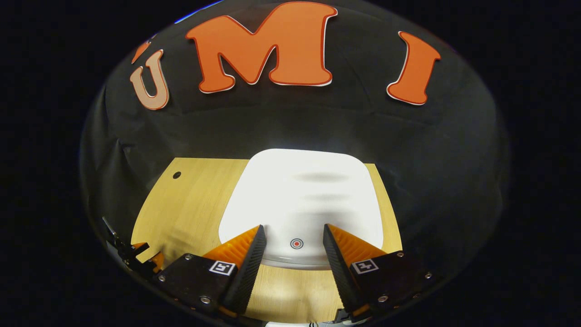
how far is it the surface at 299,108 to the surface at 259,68 6.3 in
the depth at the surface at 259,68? 9.5 in
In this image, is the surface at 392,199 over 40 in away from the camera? no
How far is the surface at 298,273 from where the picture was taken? 11.2 in
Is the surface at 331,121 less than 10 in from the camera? no
